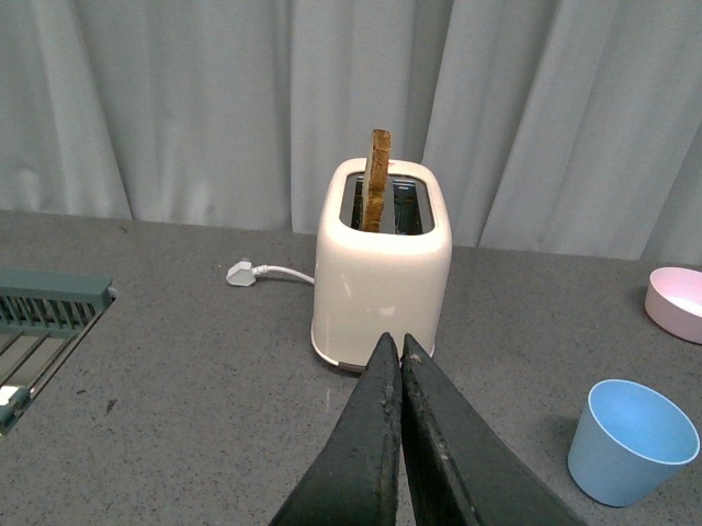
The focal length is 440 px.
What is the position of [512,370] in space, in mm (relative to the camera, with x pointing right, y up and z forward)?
(182, -114, 489)

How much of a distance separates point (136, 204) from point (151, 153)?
0.324 feet

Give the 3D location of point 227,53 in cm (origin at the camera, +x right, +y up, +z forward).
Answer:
(-16.6, 29.2, 58.7)

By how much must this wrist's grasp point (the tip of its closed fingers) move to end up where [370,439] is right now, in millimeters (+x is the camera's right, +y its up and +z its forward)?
(-7, -8, -35)

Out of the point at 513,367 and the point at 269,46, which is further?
the point at 269,46

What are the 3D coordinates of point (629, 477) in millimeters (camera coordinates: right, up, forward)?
(211, -158, 328)

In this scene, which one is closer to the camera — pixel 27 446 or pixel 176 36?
pixel 27 446

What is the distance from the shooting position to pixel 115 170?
0.685 metres

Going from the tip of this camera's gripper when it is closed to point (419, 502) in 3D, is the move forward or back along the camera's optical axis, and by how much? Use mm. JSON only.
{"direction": "back", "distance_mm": 21}

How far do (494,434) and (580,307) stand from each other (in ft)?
1.975

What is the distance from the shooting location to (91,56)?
60.1 cm

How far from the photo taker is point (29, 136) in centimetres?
67.0

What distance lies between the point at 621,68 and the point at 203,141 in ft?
1.916

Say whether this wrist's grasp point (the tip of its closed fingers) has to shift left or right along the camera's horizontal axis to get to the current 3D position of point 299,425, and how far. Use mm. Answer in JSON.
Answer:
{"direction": "left", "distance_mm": 58}

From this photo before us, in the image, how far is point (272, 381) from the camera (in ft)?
1.486

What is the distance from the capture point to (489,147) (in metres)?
0.631

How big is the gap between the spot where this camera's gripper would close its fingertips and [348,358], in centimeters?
35.4

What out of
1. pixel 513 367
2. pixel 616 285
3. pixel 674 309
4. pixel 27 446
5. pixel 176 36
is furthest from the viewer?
pixel 616 285

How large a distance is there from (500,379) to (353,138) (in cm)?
38.1

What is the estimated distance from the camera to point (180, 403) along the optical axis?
1.395 ft

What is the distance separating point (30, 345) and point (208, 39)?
0.459 metres

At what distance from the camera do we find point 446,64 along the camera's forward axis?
55.9 centimetres

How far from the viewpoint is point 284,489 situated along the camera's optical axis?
36.1 centimetres

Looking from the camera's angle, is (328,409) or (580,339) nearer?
(328,409)

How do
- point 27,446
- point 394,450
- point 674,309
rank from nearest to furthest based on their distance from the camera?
point 394,450
point 27,446
point 674,309

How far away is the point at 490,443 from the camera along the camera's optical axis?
6.7 cm

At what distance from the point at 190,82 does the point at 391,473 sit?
0.665 meters
